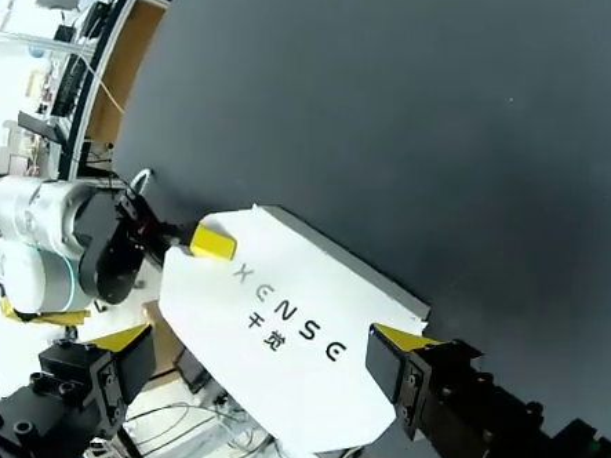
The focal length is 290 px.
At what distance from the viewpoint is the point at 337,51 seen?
0.913 ft

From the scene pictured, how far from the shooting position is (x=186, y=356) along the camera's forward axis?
3.562 feet

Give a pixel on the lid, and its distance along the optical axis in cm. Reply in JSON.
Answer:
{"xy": [290, 312], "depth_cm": 23.3}

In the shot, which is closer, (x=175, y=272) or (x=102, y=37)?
(x=175, y=272)

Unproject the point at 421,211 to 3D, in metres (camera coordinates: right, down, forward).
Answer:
(0.104, -0.015, 0.245)

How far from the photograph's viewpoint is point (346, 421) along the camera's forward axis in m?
0.187

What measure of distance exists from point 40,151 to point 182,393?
7.290ft

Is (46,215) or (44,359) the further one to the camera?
(46,215)

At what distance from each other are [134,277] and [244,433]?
1.202 metres

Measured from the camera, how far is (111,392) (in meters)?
0.063

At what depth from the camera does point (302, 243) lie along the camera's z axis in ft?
0.873

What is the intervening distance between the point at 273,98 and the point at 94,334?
3.610 meters

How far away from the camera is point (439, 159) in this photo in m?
0.234

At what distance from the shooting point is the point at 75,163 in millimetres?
975

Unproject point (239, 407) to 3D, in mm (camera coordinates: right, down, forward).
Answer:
(-256, 760, 1043)

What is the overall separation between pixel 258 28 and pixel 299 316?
369 millimetres

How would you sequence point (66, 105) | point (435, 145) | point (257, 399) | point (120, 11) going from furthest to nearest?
point (66, 105), point (120, 11), point (435, 145), point (257, 399)

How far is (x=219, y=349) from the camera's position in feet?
0.705
